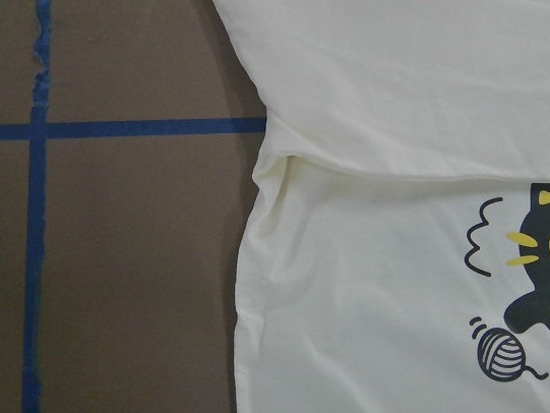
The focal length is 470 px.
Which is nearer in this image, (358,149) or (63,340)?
(63,340)

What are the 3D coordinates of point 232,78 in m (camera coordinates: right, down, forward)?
(-0.027, -0.081, 0.301)

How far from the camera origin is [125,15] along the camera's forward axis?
0.994ft

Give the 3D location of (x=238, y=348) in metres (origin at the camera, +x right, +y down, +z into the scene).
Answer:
(-0.020, 0.079, 0.262)

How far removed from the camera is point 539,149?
0.308 m

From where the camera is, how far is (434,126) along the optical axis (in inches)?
11.94

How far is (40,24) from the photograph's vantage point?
296 millimetres

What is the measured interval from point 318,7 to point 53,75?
175 mm

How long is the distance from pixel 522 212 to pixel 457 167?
5.0cm

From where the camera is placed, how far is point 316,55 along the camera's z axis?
0.308 m

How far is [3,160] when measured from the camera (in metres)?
0.276

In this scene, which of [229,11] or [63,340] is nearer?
[63,340]

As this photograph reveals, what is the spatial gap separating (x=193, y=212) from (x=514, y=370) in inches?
8.34

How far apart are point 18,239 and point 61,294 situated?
1.56 inches

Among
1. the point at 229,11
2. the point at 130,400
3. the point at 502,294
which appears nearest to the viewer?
the point at 130,400

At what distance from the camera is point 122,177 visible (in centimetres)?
28.0

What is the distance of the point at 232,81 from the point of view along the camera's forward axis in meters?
0.301

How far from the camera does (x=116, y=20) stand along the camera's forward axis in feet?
0.989

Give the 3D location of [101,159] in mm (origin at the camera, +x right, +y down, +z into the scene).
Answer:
(-103, -28, 281)

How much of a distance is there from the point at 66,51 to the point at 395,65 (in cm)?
20.9

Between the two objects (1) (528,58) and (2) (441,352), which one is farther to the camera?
(1) (528,58)

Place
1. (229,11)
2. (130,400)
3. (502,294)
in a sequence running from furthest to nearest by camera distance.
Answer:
(229,11) > (502,294) > (130,400)

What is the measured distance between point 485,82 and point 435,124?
0.049 metres
